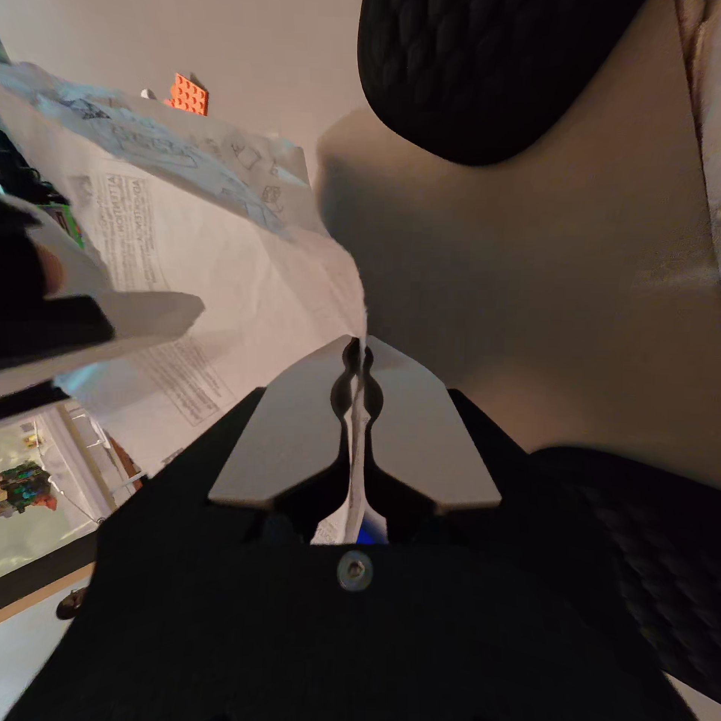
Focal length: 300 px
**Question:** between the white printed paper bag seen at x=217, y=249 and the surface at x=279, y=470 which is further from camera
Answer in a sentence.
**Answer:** Out of the white printed paper bag seen at x=217, y=249 and the surface at x=279, y=470, the one further from the camera is the white printed paper bag seen at x=217, y=249.

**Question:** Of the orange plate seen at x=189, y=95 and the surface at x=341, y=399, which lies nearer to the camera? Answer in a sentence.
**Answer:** Comparing the orange plate seen at x=189, y=95 with the surface at x=341, y=399, the nearer to the camera is the surface at x=341, y=399.

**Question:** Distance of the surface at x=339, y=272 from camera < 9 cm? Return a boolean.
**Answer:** False

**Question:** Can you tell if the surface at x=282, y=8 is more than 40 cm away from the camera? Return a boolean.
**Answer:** False

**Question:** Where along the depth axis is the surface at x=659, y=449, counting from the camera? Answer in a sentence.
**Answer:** Looking through the camera, the surface at x=659, y=449 is about 16.6 cm away.

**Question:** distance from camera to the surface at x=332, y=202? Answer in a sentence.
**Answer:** From the viewpoint of this photo, the surface at x=332, y=202 is 23.6 cm away.

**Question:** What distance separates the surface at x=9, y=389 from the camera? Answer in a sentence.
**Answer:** The scene depth at the surface at x=9, y=389 is 8.8 cm.

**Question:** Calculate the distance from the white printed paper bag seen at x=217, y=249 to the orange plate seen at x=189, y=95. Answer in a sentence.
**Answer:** Between the white printed paper bag seen at x=217, y=249 and the orange plate seen at x=189, y=95, the distance is 25.0 cm.

